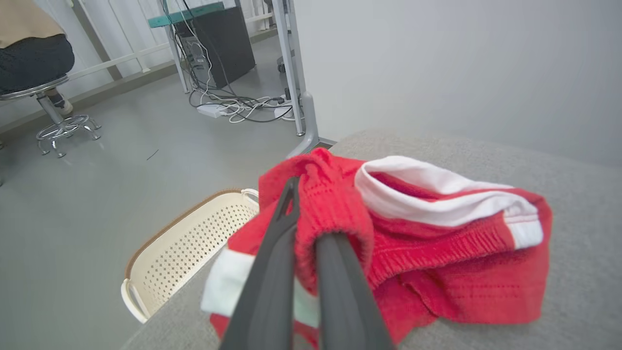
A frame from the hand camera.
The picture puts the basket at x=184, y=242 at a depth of 1.9 feet.
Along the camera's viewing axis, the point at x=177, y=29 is 4.7 feet out.
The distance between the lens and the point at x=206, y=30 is 4.7 feet.
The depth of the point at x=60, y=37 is 3.6 feet.
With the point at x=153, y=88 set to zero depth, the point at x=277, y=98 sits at -2.2 feet.
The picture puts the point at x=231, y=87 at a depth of 5.5 feet.
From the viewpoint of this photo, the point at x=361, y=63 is 2.0 feet away.
